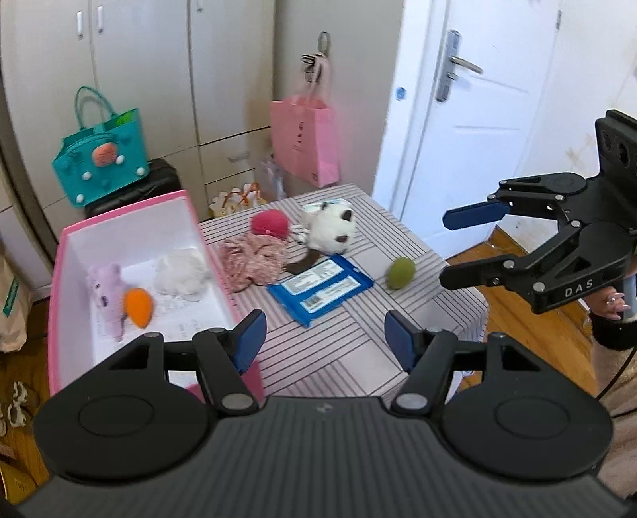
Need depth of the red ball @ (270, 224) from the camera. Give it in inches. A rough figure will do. 19
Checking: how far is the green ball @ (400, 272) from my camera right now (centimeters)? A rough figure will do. 42
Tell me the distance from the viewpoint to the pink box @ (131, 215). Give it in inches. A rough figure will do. 14
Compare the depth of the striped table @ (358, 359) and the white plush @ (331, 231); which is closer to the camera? striped table
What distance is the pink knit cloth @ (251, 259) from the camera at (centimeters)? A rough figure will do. 41
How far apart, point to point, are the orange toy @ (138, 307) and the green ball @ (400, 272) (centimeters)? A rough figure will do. 37
